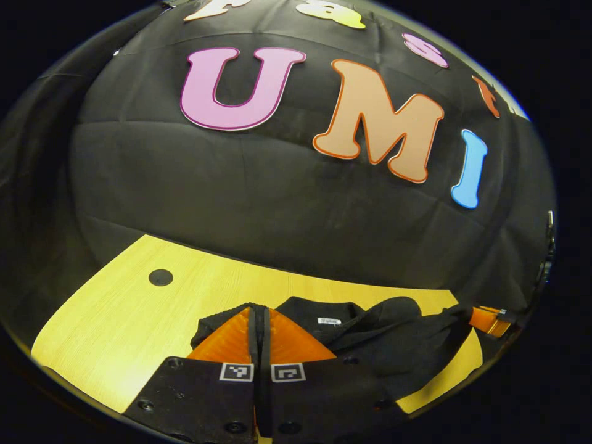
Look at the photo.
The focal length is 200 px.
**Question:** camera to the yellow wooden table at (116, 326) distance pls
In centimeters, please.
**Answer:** 15.7

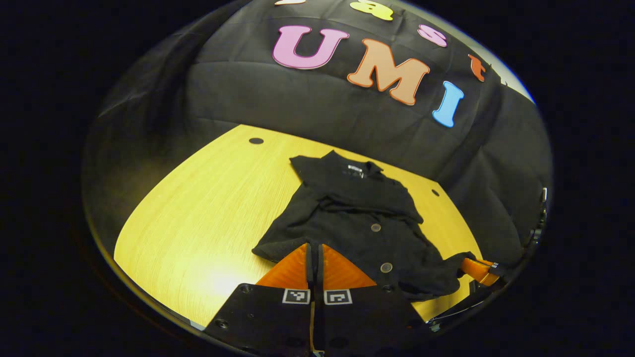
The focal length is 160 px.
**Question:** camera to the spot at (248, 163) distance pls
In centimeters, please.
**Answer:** 37.7

